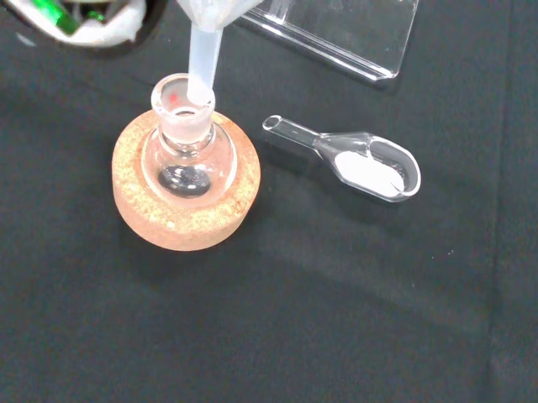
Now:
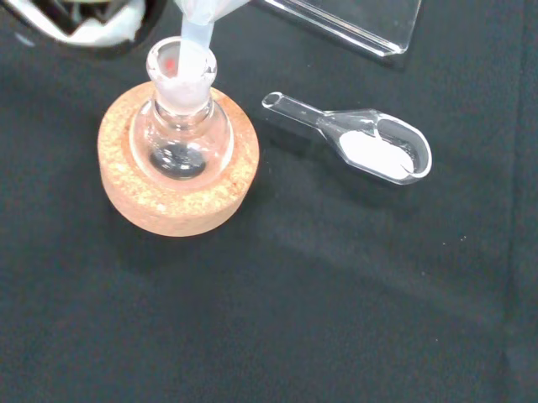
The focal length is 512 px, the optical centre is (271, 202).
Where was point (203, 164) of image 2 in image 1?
[209, 183]
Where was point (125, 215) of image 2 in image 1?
[136, 231]
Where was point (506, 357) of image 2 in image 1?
[490, 363]
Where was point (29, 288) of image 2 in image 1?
[47, 300]
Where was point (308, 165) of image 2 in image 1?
[306, 184]
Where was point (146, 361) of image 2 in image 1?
[156, 368]
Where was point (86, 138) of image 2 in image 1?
[99, 158]
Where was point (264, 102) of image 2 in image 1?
[264, 124]
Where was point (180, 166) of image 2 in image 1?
[187, 186]
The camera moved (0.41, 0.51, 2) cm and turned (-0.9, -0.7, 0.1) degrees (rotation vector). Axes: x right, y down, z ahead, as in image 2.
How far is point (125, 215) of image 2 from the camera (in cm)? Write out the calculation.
Match in image 1: (136, 231)
Lens distortion: small
Without the rotation = (136, 231) rotated by (0.9, 0.7, -0.1) degrees = (143, 223)
Shift in x = 143 - 125 = 18 px
Pixels from centre = 143 - 271 = -128 px
Depth = (focal length * move right - pixels from centre * move ahead) / shift = (512 * 0.41 - (-128) * 2) / 18 = (209.92 - (-256)) / 18 = 465.92 / 18 = 25.9 cm
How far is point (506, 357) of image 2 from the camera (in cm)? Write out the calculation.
Match in image 1: (490, 363)
Lens distortion: small
Without the rotation = (490, 363) rotated by (0.9, 0.7, -0.1) degrees = (497, 355)
Shift in x = 497 - 506 = -9 px, too small to triangulate
Depth ≈ 28.7 cm
